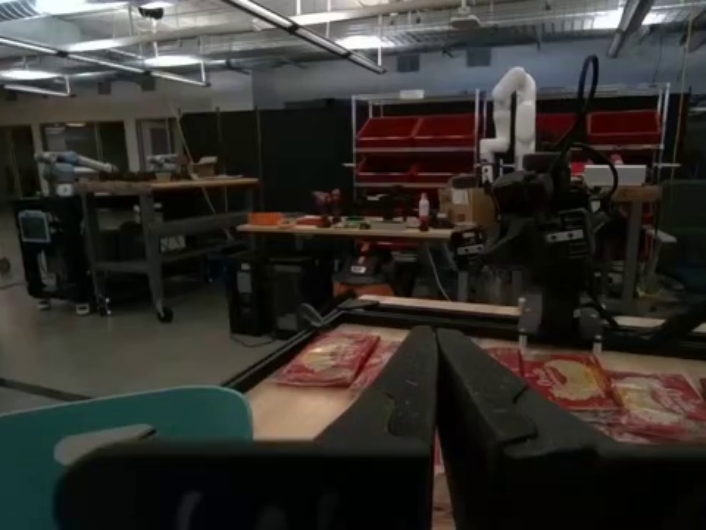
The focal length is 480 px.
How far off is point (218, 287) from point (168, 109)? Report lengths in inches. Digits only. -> 77.2
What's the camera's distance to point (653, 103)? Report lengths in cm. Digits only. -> 358.0
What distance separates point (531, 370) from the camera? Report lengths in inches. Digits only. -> 23.7
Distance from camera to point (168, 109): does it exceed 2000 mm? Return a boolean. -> true
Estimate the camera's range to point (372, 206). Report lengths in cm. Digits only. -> 340.9
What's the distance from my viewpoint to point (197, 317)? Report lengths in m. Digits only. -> 3.714
